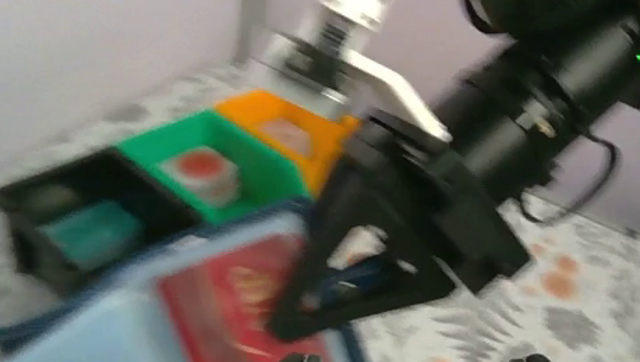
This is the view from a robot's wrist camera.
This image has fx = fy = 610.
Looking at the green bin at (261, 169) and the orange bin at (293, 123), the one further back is the orange bin.
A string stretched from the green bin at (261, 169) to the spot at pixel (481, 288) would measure forty-six centimetres.
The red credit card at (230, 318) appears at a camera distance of twenty-six centimetres.
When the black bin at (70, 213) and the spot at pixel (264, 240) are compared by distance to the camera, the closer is the spot at pixel (264, 240).
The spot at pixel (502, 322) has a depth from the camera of sixty centimetres.
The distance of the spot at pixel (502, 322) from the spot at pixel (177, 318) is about forty-three centimetres.
